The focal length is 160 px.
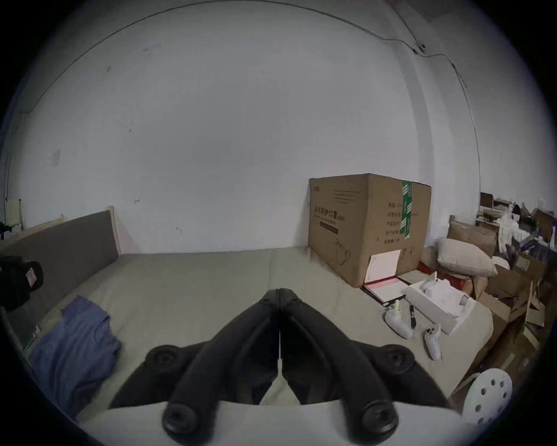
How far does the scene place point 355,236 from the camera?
0.664 meters

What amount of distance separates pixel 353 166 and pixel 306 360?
135.9 centimetres

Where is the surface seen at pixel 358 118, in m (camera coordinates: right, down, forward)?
(0.663, -0.867, 1.088)

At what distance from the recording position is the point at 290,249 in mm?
1142

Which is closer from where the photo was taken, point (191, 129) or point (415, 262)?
point (415, 262)

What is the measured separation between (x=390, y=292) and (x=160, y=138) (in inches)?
62.04

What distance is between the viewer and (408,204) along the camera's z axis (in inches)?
24.67

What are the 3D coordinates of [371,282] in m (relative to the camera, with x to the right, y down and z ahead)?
(0.434, 0.274, 0.659)

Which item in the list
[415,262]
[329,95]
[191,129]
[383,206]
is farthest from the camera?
[329,95]

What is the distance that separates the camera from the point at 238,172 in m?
1.013

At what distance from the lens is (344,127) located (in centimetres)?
108.5

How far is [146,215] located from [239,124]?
2.931 ft

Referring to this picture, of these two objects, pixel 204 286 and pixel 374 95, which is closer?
pixel 204 286

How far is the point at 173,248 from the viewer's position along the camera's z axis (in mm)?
1012

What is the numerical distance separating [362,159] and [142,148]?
167.4 cm

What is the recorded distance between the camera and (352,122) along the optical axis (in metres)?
1.086

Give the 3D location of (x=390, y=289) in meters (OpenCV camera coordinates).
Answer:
(0.494, 0.294, 0.584)

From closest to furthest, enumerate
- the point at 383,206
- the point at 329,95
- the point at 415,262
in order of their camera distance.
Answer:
the point at 383,206 → the point at 415,262 → the point at 329,95

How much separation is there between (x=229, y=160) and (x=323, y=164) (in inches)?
25.98

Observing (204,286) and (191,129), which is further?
(191,129)

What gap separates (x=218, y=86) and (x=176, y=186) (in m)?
0.762

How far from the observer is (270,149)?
1.023 m

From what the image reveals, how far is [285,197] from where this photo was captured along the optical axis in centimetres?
111.6
